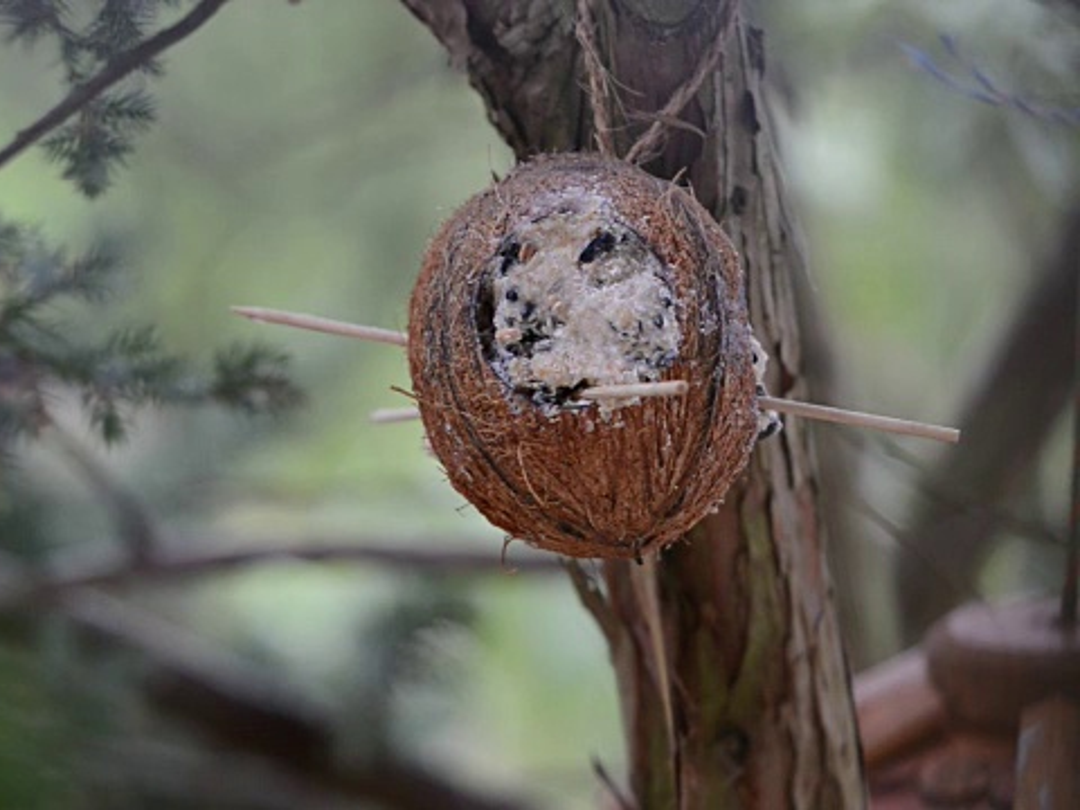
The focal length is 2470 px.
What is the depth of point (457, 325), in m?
0.716
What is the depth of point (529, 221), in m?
0.713
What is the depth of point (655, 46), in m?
0.752
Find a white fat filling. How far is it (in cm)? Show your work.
Pixel: (581, 309)
Opposite edges: (570, 199), (590, 406)
Apparent size = sqrt((590 - 570)^2 + (406 - 199)^2) = 208 px
Physical size: about 5.9 cm
Depth = focal length * physical size / apparent size = 2470 * 5.9 / 208 = 70.1 cm
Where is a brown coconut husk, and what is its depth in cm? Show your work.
Pixel: (586, 448)
Opposite edges: (532, 160), (635, 556)
Apparent size = sqrt((635 - 532)^2 + (556 - 160)^2) = 409 px
Physical size: about 11.9 cm
Depth = focal length * physical size / apparent size = 2470 * 11.9 / 409 = 71.9 cm
